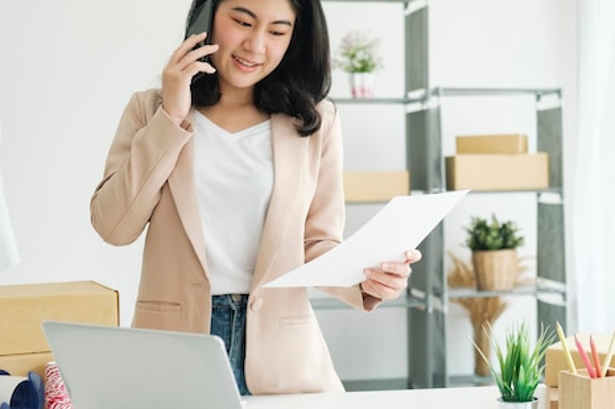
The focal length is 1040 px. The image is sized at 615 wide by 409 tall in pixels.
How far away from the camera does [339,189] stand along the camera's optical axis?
212cm

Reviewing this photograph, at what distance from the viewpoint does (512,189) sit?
417 centimetres

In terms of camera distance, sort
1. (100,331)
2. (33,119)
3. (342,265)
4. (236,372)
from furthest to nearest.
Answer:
(33,119) > (236,372) > (342,265) > (100,331)

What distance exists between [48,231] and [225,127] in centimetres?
235

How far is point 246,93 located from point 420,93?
7.06ft

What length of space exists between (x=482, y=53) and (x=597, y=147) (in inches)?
29.5

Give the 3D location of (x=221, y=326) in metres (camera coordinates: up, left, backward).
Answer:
(-0.24, 0.17, -2.02)

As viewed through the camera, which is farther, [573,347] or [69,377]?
[573,347]

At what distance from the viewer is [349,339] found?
4594mm

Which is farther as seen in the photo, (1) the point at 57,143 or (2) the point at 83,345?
(1) the point at 57,143

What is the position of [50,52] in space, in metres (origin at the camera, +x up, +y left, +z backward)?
(0.63, 1.05, -4.27)

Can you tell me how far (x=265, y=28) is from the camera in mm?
2014

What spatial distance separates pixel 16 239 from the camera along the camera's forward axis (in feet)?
14.0

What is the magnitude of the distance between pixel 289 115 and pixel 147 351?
83cm

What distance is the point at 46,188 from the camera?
4285mm

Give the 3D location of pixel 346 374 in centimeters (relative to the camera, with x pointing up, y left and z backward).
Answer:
(-75, -17, -459)

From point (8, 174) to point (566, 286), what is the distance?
7.65 feet

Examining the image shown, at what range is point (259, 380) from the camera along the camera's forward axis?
1.96m

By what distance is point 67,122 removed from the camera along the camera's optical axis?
4.29 m

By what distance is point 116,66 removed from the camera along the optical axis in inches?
170

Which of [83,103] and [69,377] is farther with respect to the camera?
[83,103]

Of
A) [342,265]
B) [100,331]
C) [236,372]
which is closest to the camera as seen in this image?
[100,331]

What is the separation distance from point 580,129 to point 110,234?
282 cm
